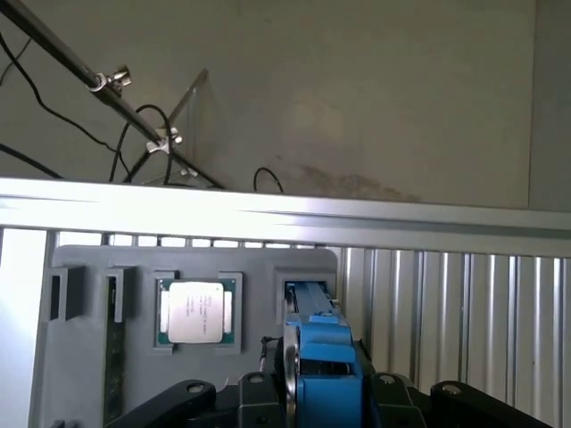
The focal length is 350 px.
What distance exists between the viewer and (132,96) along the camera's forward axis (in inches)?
42.95

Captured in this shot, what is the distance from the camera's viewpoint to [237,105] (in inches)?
43.90

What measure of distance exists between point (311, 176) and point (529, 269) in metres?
0.859

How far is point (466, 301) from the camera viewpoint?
0.926 feet

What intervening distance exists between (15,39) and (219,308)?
4.326 feet

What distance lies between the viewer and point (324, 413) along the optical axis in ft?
0.319

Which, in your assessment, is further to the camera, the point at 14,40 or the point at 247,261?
the point at 14,40

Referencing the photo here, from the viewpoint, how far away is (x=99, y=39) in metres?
1.102

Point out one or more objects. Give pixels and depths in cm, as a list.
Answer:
- chip [195, 312]: 24.3 cm
- grey holder [89, 267]: 25.3 cm
- disk [323, 357]: 10.7 cm

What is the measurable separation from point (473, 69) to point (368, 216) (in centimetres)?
120.5

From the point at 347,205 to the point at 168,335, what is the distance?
6.44 inches

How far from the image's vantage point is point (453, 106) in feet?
3.882

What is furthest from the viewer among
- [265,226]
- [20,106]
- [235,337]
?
[20,106]

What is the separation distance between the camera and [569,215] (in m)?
0.291

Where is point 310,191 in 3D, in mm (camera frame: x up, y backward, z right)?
(85, -1116, 80)

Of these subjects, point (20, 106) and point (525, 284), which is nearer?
point (525, 284)

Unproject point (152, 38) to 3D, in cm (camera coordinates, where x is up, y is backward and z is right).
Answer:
(57.5, -111.3, -42.5)

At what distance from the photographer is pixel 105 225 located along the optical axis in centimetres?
26.1
